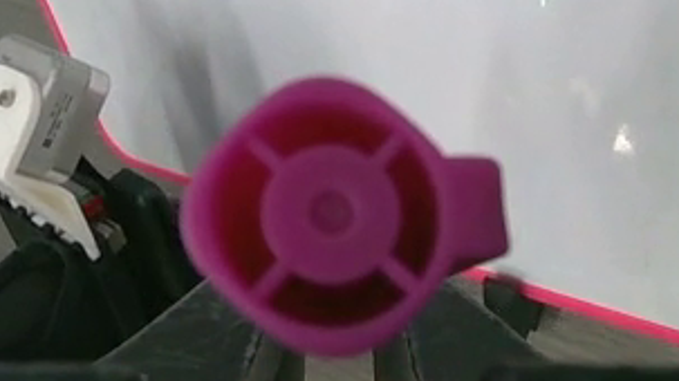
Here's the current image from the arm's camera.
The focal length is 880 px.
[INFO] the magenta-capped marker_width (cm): 1.9
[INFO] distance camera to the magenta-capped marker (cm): 6.4
